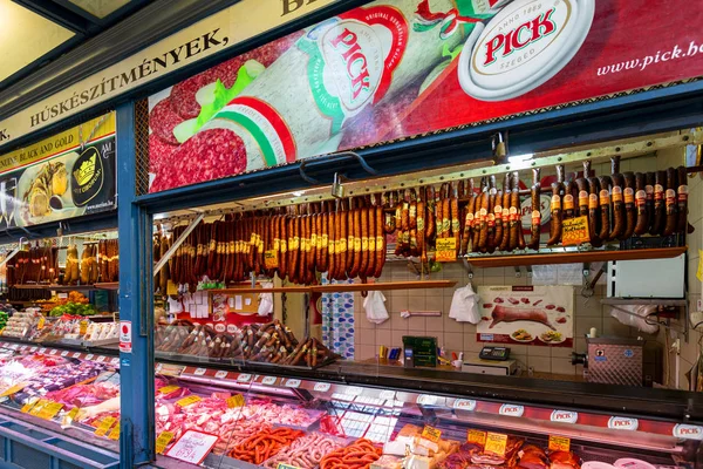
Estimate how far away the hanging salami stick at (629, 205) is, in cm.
222.9
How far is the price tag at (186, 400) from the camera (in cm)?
356.2
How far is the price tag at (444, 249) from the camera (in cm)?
260.5
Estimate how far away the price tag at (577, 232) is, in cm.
226.2
